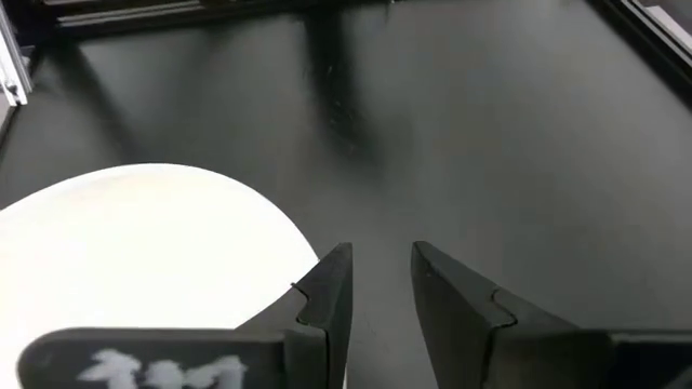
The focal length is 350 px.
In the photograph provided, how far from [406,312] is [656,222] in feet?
0.74

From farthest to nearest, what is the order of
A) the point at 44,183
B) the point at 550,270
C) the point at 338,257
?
the point at 44,183 → the point at 550,270 → the point at 338,257

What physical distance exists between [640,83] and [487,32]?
6.64 inches

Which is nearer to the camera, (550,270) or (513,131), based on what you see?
(550,270)

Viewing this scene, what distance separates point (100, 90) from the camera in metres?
0.37

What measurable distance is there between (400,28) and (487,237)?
272 mm

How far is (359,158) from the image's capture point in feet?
1.06

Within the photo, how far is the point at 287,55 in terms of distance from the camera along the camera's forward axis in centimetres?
39.3

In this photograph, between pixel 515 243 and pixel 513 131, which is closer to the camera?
pixel 515 243

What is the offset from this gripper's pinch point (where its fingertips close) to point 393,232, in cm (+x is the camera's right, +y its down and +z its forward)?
(2.7, 1.1, 17.7)

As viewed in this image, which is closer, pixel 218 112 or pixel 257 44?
pixel 218 112

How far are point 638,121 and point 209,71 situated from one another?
44.4cm

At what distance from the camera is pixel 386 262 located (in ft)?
0.90

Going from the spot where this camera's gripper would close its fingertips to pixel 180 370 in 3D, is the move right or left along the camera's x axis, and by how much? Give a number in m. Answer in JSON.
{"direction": "left", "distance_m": 0.028}

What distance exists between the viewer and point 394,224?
29.0 centimetres

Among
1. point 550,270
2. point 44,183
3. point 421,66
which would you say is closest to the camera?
point 550,270

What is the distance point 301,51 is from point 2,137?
30.7 cm

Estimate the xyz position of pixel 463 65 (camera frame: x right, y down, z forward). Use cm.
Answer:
(12.7, -14.4, 38.3)

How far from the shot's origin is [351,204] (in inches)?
11.78

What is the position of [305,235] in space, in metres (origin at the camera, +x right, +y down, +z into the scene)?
(-0.034, 0.031, 0.286)

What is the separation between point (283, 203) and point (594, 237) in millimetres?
257

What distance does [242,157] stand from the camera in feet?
1.07

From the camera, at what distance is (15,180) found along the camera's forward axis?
31.2 cm

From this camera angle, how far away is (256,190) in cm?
30.9

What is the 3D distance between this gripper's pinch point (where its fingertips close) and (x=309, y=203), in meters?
0.20

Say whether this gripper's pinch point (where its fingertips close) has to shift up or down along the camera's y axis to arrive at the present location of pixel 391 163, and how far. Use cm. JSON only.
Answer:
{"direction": "up", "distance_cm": 4.9}

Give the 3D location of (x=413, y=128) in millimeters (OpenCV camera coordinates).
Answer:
(64, -67, 341)
